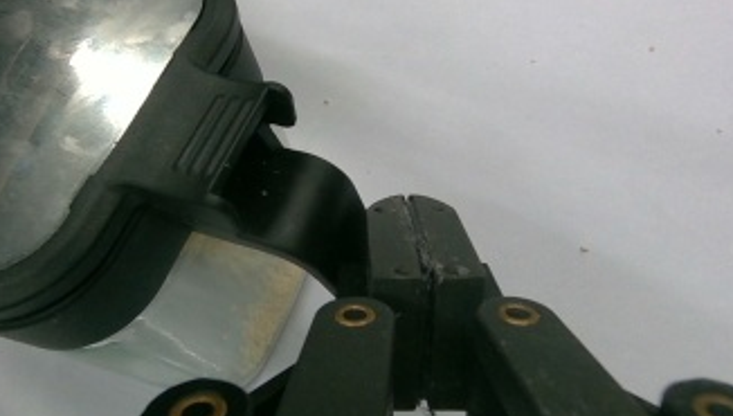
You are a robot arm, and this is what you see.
Any idea how far the ribbed clip at 196,136 is from pixel 163,378? (in centimeters) Tell me briefly.

~10.7 cm

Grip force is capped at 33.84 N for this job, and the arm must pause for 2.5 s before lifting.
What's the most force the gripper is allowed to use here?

33.84 N

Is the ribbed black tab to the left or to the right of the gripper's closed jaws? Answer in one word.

Left

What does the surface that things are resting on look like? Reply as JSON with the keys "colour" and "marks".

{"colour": "white", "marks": "a few small specks"}

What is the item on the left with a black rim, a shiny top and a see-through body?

A lidded clear container

Tell me how far into the scene the ribbed clip at 196,136 sits, measured from the camera. (in centimeters) Answer in a sentence.

I'd say 7.0 cm.

